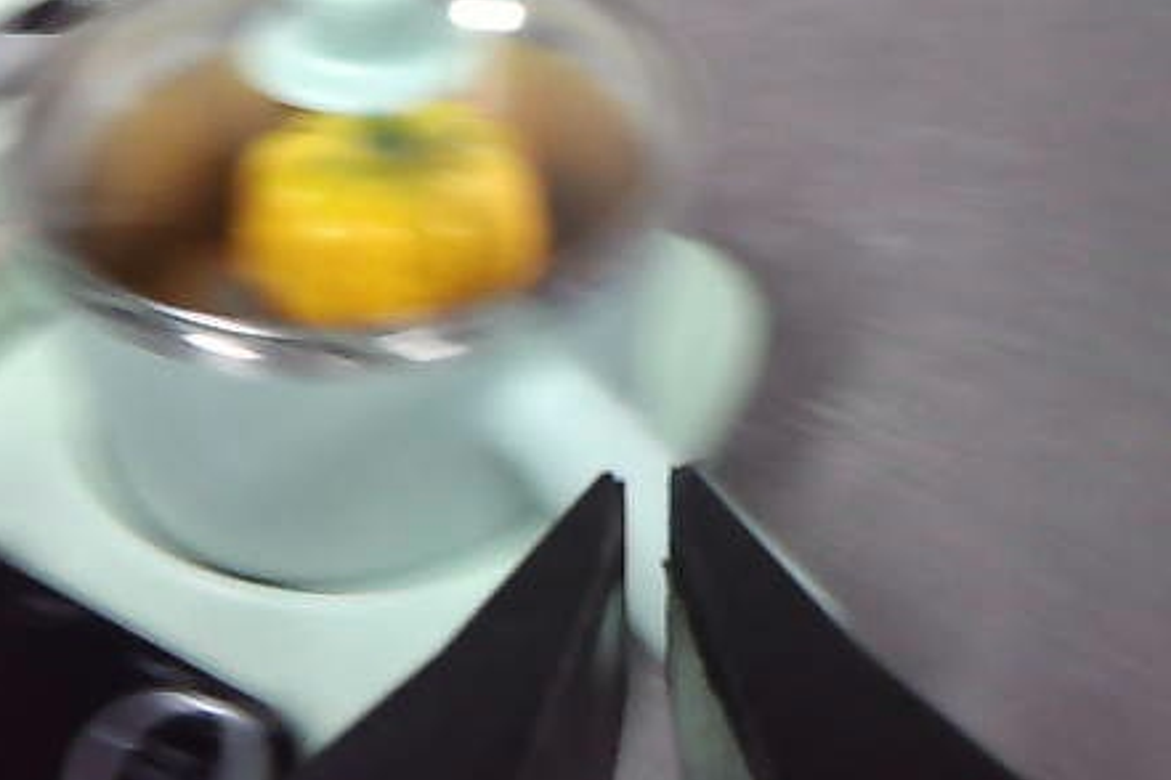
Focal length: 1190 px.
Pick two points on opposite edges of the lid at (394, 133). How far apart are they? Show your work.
Real size ≈ 15.0 cm
Endpoints: (50, 262), (655, 37)
Size in the image = √((655 - 50)² + (262 - 37)²) = 645 px
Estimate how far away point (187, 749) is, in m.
0.240
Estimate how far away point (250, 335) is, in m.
0.232
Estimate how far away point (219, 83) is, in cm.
33.1
